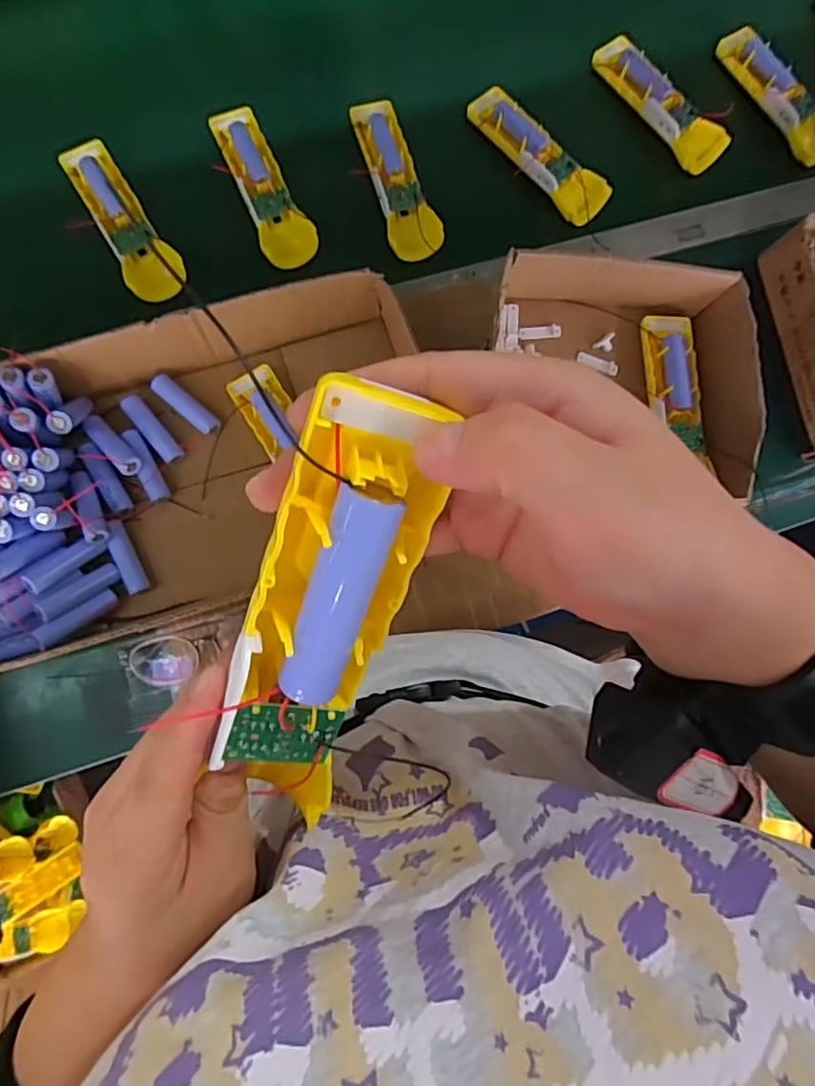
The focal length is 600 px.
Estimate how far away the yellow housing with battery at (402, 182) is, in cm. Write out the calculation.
Opposite edges: (374, 101), (424, 260)
True size ≈ 16.0 cm
Size in pixels = sqrt((424 - 374)^2 + (260 - 101)^2) = 167 px
Distance from the camera = focal length * true size / size in pixels = 600 * 16.0 / 167 = 57.5 cm
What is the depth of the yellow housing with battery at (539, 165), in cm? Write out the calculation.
Opposite edges: (480, 95), (598, 214)
True size ≈ 16.7 cm
Size in pixels = sqrt((598 - 480)^2 + (214 - 95)^2) = 168 px
Distance from the camera = focal length * true size / size in pixels = 600 * 16.7 / 168 = 59.6 cm
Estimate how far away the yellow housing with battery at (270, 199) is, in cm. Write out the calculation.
Opposite edges: (233, 110), (300, 268)
True size ≈ 16.3 cm
Size in pixels = sqrt((300 - 233)^2 + (268 - 110)^2) = 172 px
Distance from the camera = focal length * true size / size in pixels = 600 * 16.3 / 172 = 56.9 cm
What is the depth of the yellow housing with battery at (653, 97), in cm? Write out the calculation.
Opposite edges: (606, 43), (714, 164)
True size ≈ 16.8 cm
Size in pixels = sqrt((714 - 606)^2 + (164 - 43)^2) = 162 px
Distance from the camera = focal length * true size / size in pixels = 600 * 16.8 / 162 = 62.2 cm
